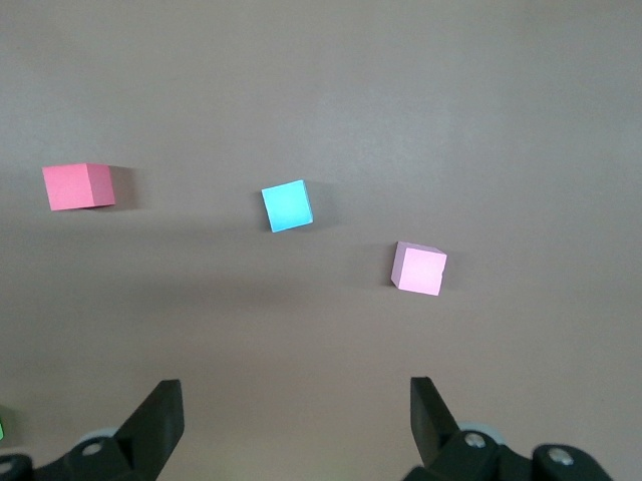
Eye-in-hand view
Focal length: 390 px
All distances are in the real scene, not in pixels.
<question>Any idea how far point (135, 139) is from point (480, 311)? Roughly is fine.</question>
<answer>60 cm</answer>
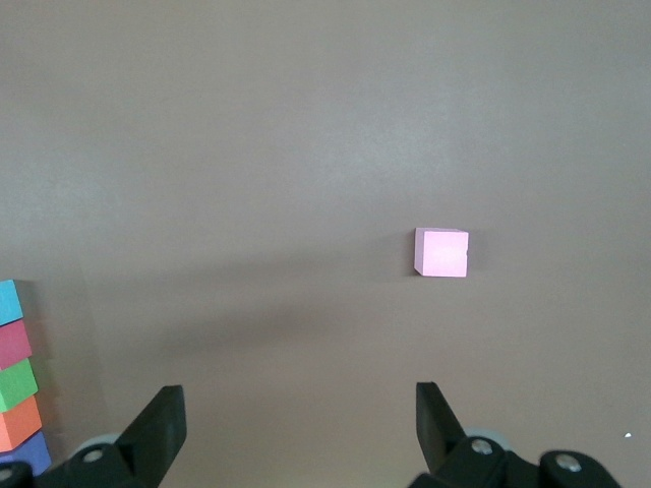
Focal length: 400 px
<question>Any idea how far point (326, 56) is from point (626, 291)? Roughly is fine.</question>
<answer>57 cm</answer>
